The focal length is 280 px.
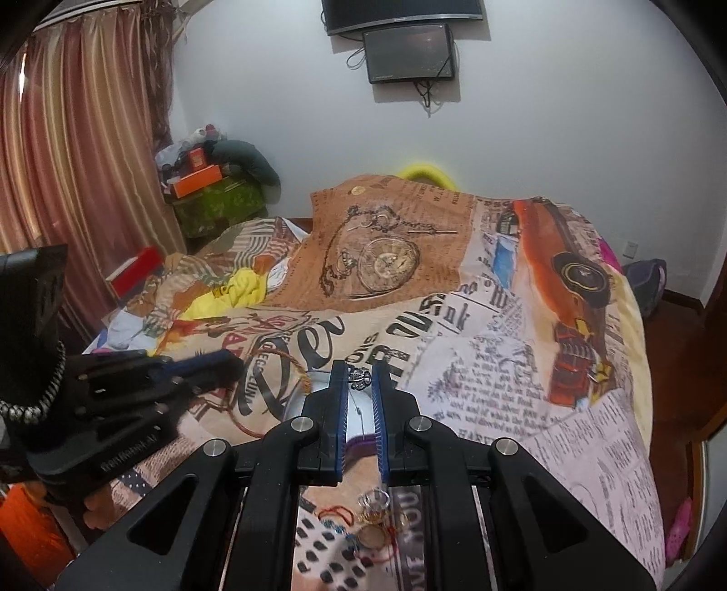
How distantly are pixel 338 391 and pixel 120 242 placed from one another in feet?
6.37

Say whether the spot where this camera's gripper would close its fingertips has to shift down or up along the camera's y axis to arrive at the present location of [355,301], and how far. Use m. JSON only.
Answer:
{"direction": "up", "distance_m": 0.035}

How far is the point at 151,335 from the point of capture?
2.089 ft

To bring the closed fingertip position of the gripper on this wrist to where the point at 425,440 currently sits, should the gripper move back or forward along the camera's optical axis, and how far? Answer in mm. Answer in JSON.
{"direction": "back", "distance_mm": 58}

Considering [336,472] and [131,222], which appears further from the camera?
[131,222]

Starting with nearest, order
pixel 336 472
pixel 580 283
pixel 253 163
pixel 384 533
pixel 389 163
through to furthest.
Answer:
pixel 336 472
pixel 384 533
pixel 580 283
pixel 389 163
pixel 253 163

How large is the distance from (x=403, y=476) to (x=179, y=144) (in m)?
2.05

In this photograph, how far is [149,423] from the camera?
9.1 cm

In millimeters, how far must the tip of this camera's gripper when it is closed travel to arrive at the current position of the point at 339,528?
137

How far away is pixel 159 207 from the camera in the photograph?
142.5 cm

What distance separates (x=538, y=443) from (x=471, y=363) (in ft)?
0.37

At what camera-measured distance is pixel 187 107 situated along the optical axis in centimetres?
142.5

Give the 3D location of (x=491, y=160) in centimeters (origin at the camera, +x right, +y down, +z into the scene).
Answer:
(64.2, -65.7, 108.8)

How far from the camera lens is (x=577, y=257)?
465mm

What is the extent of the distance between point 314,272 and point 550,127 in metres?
1.22

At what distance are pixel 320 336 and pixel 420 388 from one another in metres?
0.15

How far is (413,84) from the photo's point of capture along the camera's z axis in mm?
991

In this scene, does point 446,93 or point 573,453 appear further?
point 446,93

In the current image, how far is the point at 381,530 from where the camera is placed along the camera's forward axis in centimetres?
15.6

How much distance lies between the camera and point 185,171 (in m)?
1.26

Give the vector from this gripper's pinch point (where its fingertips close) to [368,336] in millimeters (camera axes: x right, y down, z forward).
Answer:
(16, 7, 215)

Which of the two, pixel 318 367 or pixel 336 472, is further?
pixel 318 367

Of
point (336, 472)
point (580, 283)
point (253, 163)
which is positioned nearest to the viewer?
point (336, 472)

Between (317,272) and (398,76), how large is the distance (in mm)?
1019

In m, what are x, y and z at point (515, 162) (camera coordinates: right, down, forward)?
(0.751, -0.642, 1.036)

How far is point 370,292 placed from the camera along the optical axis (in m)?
0.54

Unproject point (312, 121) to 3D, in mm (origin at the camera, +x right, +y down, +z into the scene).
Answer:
(-229, -971, 1285)
